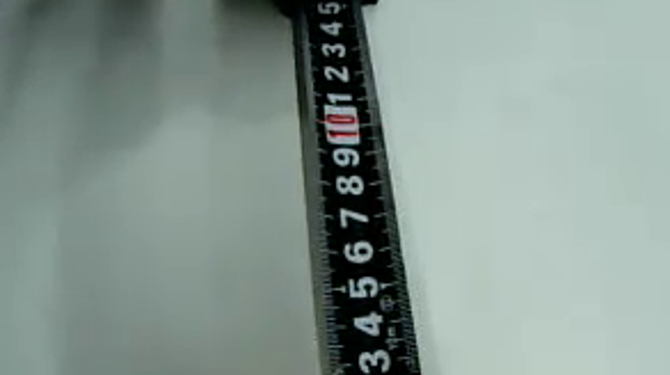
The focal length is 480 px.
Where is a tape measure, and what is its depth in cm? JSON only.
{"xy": [364, 305], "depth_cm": 11.9}
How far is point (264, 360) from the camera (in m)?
0.134
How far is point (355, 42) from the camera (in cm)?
15.1
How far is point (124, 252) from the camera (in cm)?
14.3
